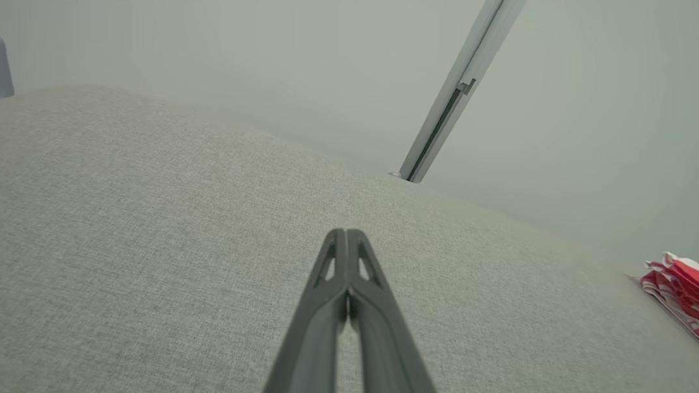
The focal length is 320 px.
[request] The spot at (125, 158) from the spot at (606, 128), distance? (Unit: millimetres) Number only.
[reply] 906
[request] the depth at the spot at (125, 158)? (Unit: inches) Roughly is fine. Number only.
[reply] 11
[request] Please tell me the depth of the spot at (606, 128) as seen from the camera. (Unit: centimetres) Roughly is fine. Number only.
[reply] 71
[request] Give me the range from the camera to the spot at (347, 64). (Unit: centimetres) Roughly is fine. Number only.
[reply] 70
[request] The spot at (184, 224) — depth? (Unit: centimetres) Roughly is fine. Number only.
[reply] 24
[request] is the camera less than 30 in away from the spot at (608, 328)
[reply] yes
